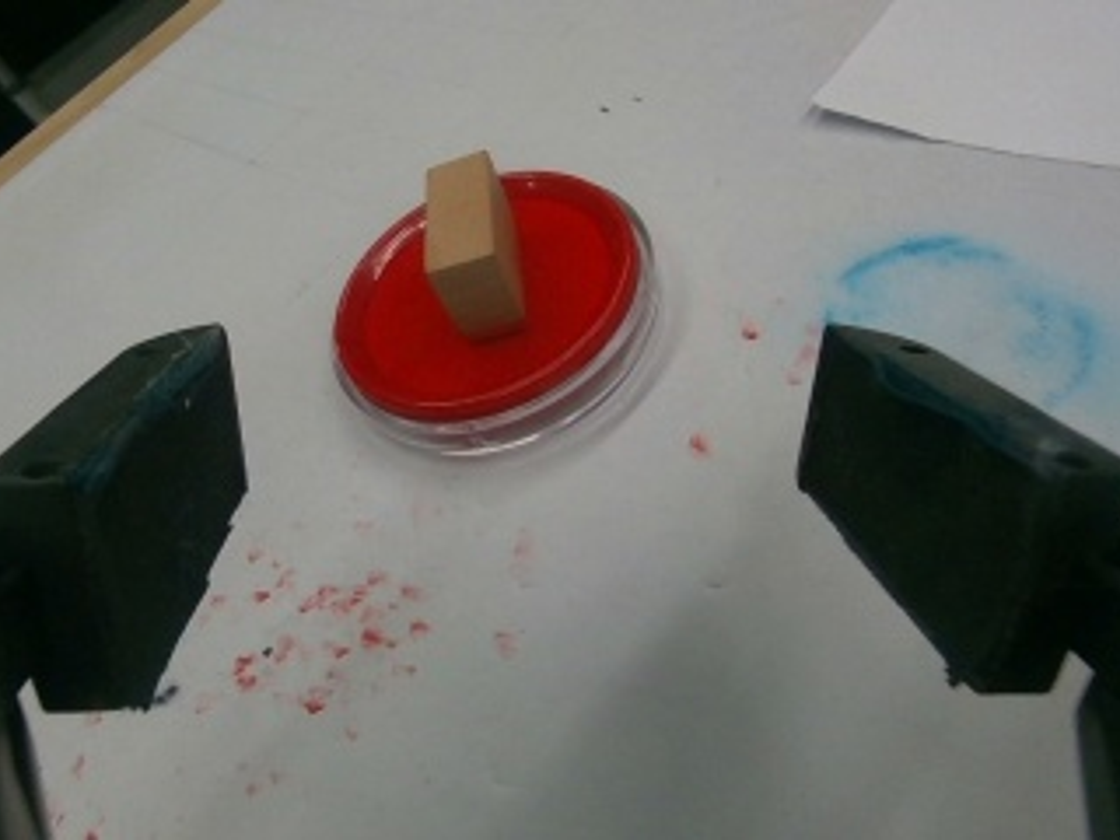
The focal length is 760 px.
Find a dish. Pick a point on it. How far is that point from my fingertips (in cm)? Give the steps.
Where the fingertips would meet: pixel (516, 387), depth ~ 10.8 cm
Dish: pixel (628, 358), depth ~ 16.6 cm
Ahead = object depth - fingertip depth = 16.6 - 10.8 = 5.8 cm
Right of the fingertips ~ 2.7 cm
Down from the fingertips ~ -0.9 cm
Total distance = sqrt(ahead**2 + right**2 + down**2) = sqrt(5.8**2 + 2.7**2 + (-0.9)**2) = 6.5 cm
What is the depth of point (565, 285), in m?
0.172
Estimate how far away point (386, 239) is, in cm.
20.1
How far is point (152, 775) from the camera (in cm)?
15.3
